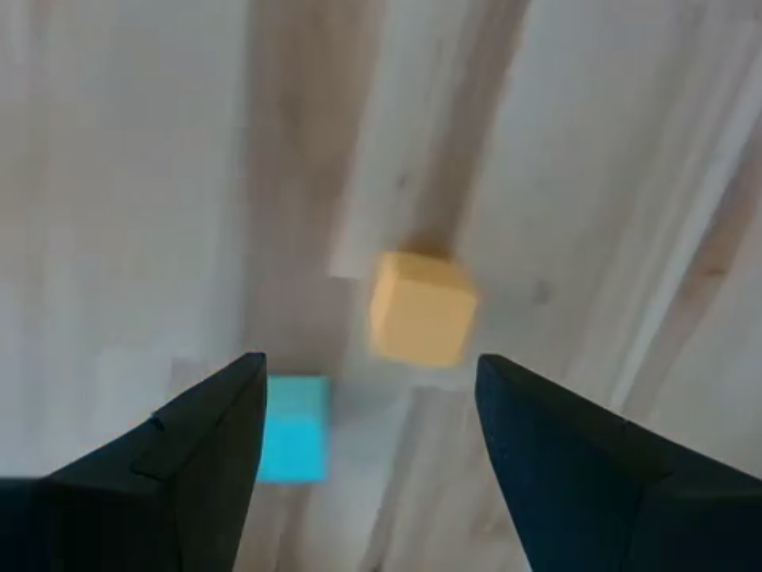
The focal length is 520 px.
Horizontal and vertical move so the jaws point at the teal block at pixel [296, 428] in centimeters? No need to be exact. 2 centimeters left / 5 centimeters down
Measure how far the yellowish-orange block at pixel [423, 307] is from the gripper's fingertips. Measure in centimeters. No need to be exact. Roughly 7 centimeters
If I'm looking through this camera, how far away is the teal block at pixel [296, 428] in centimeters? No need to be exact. Roughly 18 centimeters
